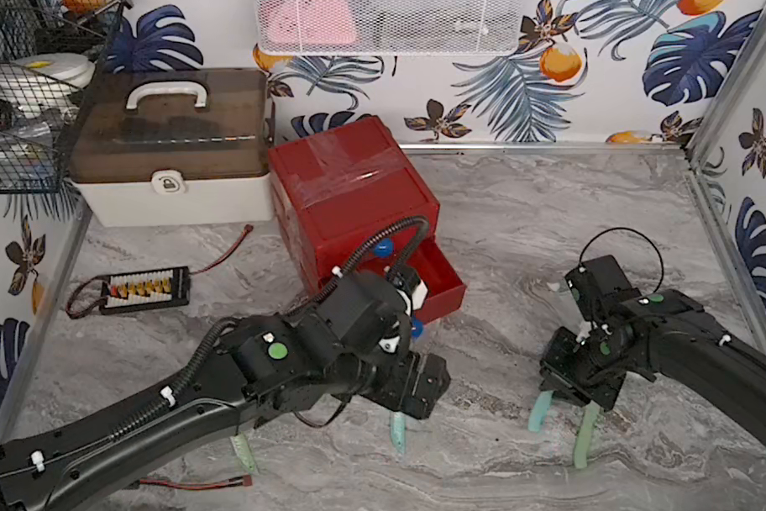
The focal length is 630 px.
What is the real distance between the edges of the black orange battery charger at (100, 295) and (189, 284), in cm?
14.2
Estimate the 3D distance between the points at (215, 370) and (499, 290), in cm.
63.2
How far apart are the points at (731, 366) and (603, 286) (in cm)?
18.9
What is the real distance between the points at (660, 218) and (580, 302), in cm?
49.1
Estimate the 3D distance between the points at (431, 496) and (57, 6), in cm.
94.0
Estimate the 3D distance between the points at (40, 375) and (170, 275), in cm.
23.9
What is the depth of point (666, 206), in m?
1.159
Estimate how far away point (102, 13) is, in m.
0.948
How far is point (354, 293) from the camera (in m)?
0.559
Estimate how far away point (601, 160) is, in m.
1.226
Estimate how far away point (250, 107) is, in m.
0.994
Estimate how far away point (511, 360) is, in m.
0.959
